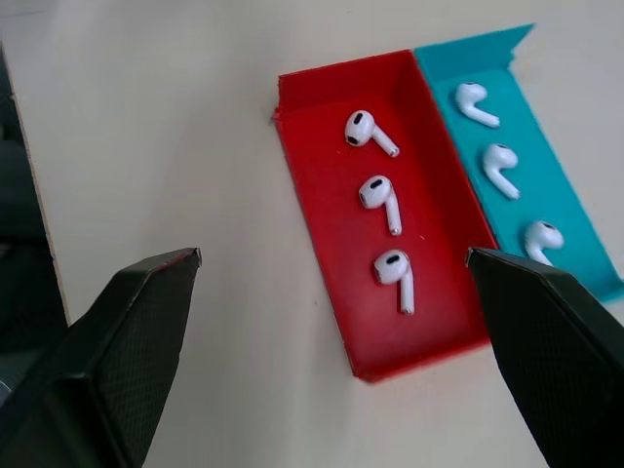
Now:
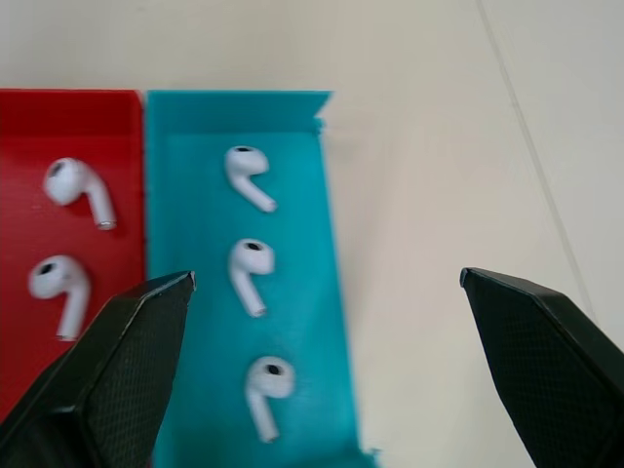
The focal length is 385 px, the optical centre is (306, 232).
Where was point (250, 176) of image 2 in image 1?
[475, 104]
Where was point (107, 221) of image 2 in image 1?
[394, 150]
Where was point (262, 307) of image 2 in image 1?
[517, 191]
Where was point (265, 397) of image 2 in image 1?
[543, 250]
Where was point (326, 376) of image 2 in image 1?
[577, 236]
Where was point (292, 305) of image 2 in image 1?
[535, 188]
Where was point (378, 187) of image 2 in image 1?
[561, 97]
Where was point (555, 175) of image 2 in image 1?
out of view
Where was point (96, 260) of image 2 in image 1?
[390, 180]
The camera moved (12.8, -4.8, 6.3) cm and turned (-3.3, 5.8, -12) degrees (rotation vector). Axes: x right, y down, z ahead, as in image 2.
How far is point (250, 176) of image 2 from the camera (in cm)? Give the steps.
Match in image 1: (475, 104)
Lens distortion: small
Corrected for the turn = (475, 104) rotated by (3.3, -5.8, 12) degrees = (457, 118)
Parallax in x = 457 - 250 = 207 px
Pixels from centre = 457 - 306 = 151 px
Depth = (focal length * move right - pixels from centre * move ahead) / parallax = (385 * 12.8 - 151 * 6.3) / 207 = (4928 - 951.3) / 207 = 3976.7 / 207 = 19.2 cm
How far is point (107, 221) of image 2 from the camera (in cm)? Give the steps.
Match in image 1: (394, 150)
Lens distortion: small
Corrected for the turn = (394, 150) rotated by (3.3, -5.8, 12) degrees = (372, 145)
Parallax in x = 372 - 107 = 265 px
Pixels from centre = 372 - 306 = 66 px
Depth = (focal length * move right - pixels from centre * move ahead) / parallax = (385 * 12.8 - 66 * 6.3) / 265 = (4928 - 415.8) / 265 = 4512.2 / 265 = 17.0 cm
